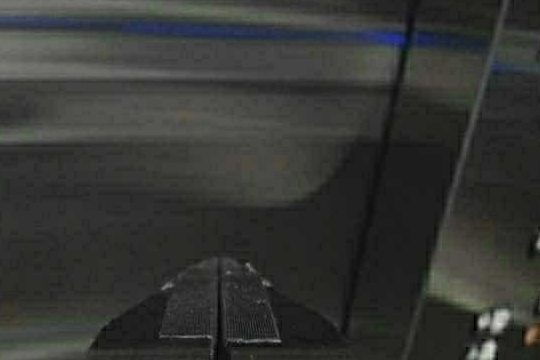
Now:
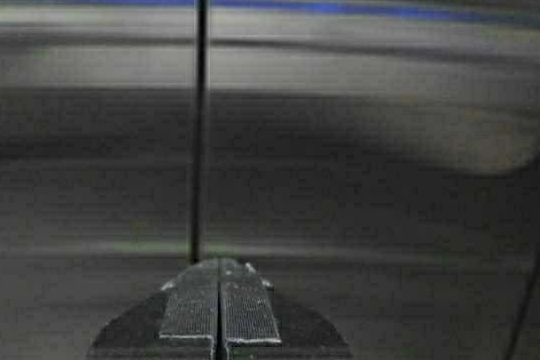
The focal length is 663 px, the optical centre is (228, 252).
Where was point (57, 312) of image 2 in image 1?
out of view
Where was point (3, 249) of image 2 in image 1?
out of view
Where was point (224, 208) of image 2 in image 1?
out of view
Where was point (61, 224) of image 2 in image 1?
out of view
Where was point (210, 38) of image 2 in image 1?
out of view
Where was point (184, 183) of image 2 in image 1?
out of view
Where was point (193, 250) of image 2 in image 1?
out of view
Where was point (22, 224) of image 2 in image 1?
out of view
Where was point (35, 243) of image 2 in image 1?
out of view
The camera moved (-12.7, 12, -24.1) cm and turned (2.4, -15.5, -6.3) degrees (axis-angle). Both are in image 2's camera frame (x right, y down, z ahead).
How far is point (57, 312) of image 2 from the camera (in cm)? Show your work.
Match in image 1: out of view, so can't triangulate
Estimated depth: about 67.6 cm
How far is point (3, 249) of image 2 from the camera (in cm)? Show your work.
Match in image 1: out of view, so can't triangulate
Estimated depth: about 63.3 cm
